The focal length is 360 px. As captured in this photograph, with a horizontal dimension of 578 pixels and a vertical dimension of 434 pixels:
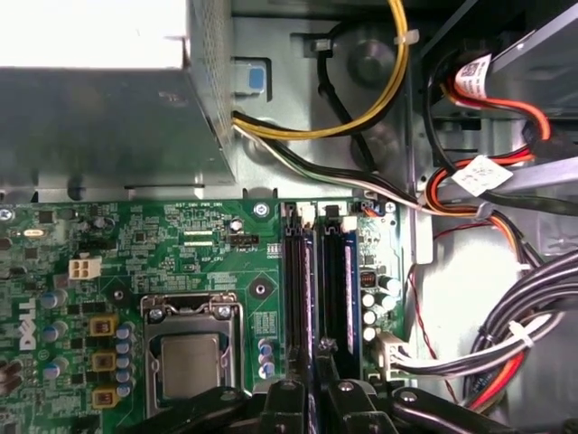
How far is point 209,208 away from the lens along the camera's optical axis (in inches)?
7.68

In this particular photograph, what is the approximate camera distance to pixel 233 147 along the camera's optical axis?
18.0 cm

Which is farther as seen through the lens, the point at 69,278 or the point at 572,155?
the point at 69,278

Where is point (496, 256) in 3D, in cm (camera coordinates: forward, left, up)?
(22.6, -13.3, -2.2)

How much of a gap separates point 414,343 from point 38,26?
22.3 centimetres

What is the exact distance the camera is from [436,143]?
0.482 feet

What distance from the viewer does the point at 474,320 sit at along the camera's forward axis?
0.22 meters

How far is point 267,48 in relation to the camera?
0.691ft

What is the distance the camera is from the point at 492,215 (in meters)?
0.18

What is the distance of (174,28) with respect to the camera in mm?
55

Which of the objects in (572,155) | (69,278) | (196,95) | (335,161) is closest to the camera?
(196,95)

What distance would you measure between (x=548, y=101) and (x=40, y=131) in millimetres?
227

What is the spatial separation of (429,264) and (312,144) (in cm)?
10.3

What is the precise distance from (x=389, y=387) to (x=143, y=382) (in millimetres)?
130

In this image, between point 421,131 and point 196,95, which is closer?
point 196,95

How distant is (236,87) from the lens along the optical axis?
0.21 metres

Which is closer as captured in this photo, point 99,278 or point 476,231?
point 99,278

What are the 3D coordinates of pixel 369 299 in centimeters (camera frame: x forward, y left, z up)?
(19.1, -4.4, -4.1)

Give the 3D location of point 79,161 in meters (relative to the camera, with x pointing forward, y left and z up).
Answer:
(0.125, 0.073, 0.021)

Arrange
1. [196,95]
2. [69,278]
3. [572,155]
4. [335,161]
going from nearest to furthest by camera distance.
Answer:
[196,95]
[572,155]
[69,278]
[335,161]

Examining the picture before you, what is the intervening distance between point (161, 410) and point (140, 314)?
1.99 inches

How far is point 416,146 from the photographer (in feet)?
0.70

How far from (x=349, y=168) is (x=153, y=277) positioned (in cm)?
12.6
